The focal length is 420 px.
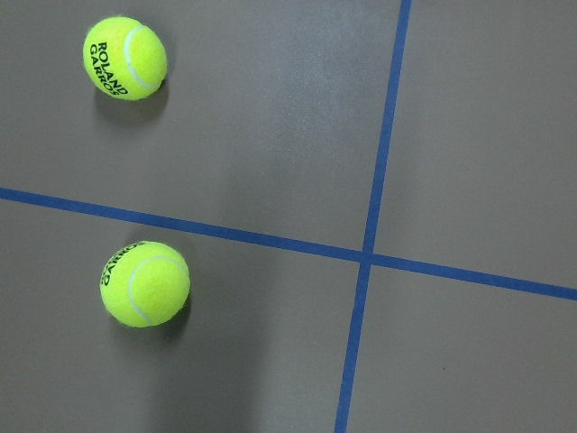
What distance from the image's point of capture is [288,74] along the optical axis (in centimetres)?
40.1

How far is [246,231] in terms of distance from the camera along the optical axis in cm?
38.1

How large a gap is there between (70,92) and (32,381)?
265 millimetres

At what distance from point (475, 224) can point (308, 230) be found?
0.154 meters

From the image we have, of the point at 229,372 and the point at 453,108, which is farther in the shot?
the point at 453,108

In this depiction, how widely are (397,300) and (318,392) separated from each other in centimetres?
10.6

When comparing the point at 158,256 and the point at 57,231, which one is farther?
the point at 57,231

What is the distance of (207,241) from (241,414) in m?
0.153

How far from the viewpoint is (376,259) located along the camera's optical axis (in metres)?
0.379

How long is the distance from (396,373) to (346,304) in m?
0.074

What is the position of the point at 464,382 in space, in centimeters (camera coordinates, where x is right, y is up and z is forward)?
(15.5, -14.7, 36.5)

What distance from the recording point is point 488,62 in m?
0.405

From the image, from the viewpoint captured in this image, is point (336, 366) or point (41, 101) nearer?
point (336, 366)

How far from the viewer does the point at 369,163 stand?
390 millimetres

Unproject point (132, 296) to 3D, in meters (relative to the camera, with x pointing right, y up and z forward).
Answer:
(-0.115, -0.060, 0.308)

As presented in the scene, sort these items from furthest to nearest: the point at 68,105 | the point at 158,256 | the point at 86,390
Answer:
the point at 68,105 > the point at 86,390 > the point at 158,256

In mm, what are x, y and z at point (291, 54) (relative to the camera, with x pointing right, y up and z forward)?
(3, 156, 404)

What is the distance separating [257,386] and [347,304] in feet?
0.349

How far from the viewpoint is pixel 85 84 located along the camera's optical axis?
1.306 feet

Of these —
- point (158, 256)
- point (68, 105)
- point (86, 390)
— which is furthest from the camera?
point (68, 105)

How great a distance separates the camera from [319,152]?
391 mm

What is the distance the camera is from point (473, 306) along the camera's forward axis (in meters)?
0.374

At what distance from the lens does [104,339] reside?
36.7cm
